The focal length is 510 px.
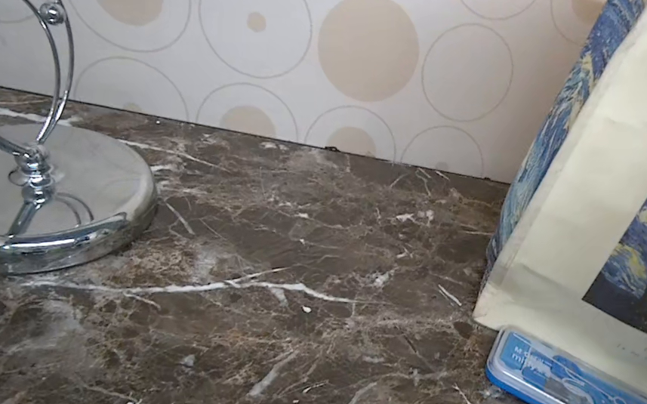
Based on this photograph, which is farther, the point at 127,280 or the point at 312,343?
the point at 127,280

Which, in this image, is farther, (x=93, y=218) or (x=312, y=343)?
(x=93, y=218)

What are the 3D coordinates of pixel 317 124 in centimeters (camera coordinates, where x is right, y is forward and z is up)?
(-0.1, 59.2, 8.0)

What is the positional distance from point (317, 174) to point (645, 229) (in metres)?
0.314

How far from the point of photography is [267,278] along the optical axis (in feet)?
1.320

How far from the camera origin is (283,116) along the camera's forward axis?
589 millimetres

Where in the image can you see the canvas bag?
[612, 129]

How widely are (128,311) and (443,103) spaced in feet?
1.213

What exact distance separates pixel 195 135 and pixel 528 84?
0.355 m

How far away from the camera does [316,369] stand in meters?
0.340

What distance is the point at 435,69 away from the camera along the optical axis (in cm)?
55.0

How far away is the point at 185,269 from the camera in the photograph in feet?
1.312

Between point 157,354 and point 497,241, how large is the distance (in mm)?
247

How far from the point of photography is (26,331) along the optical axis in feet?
1.138

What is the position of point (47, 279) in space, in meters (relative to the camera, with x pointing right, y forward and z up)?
(-0.168, 0.379, -0.048)

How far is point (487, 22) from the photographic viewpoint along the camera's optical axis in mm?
518

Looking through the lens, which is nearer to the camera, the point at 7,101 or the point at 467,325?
the point at 467,325

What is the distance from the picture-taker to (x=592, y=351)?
34.9 centimetres
